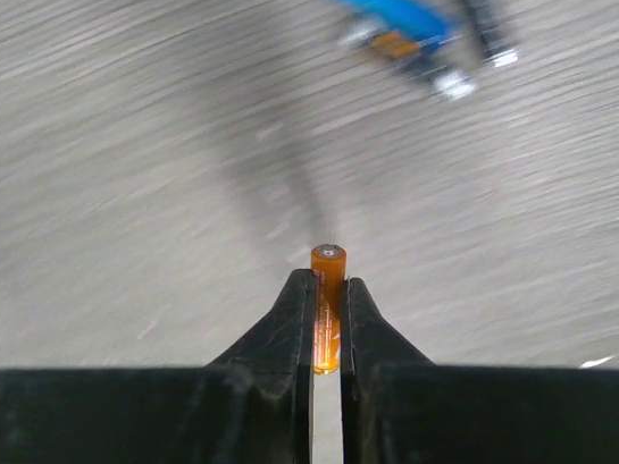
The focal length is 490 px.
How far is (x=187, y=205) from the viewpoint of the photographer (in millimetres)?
189

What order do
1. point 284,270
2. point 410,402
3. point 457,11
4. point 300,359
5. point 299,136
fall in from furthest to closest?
1. point 284,270
2. point 299,136
3. point 457,11
4. point 300,359
5. point 410,402

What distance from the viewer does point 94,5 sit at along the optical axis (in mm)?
163

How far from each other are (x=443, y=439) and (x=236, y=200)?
16.1cm

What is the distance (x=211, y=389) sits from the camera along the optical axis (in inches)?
1.34

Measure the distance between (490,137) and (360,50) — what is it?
54 mm

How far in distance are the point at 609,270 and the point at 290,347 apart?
0.506 ft

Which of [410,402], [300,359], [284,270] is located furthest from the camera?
[284,270]

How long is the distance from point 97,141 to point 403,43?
4.46 inches

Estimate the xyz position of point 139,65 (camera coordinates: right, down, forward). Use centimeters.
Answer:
(-5.7, -5.7, 16.9)

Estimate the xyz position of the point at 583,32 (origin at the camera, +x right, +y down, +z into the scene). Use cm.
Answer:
(8.8, -6.5, 15.2)

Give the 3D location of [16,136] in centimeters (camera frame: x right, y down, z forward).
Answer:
(-10.6, -3.5, 18.4)

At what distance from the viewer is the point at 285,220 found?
0.617 feet

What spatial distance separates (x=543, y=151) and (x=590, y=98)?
0.023 m

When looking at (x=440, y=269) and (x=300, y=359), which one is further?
(x=440, y=269)

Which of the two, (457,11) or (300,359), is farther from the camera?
(457,11)

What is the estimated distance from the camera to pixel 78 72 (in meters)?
0.172

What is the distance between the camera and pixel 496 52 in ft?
0.509

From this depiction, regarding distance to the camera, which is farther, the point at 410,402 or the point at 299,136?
the point at 299,136

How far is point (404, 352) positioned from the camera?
0.089 m

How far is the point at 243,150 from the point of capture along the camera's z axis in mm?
178

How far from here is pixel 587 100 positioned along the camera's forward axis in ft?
0.525

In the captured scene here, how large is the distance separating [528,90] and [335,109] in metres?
0.066
